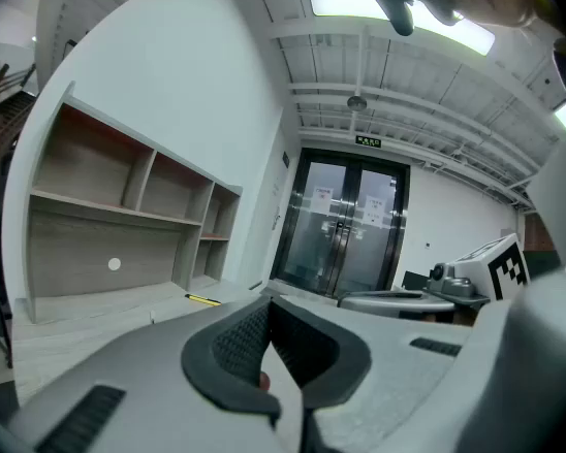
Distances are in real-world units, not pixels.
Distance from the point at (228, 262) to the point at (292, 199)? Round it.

~6 feet

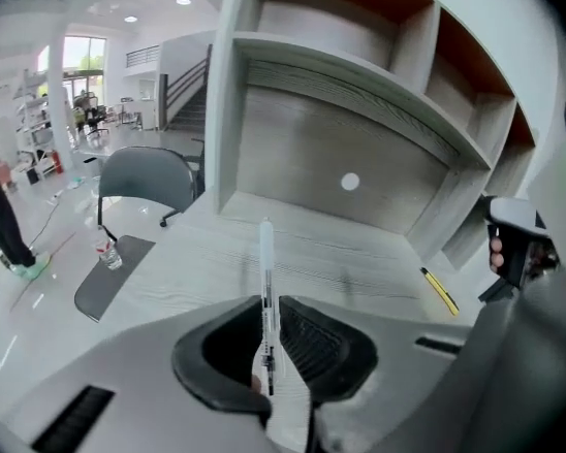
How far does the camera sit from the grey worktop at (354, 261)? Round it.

~1 foot

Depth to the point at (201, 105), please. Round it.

~10 feet

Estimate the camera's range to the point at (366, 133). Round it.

~1 foot

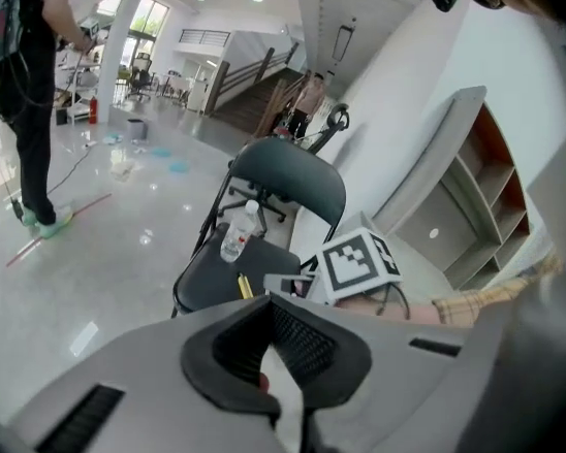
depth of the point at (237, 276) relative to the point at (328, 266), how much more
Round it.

~1 foot

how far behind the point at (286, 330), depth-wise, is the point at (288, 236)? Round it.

~4 feet

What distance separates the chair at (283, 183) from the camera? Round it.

~2 feet

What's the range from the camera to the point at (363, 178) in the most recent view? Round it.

~2 feet

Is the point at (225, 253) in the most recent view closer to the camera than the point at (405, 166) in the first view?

yep

